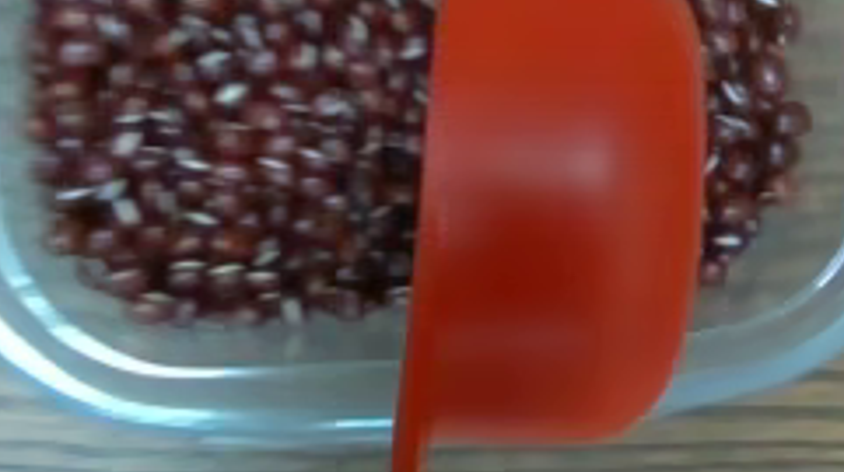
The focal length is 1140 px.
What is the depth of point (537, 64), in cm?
10.6
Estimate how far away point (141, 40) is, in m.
0.190
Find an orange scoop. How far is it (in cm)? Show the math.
Location: (562, 204)
Edges: (420, 250), (695, 278)
Size in the image = √((695 − 420)² + (278 − 250)²) = 276 px
True size ≈ 2.7 cm
Depth = focal length × true size ÷ size in the image = 1140 × 2.7 ÷ 276 = 11.2 cm
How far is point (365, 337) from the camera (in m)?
0.210
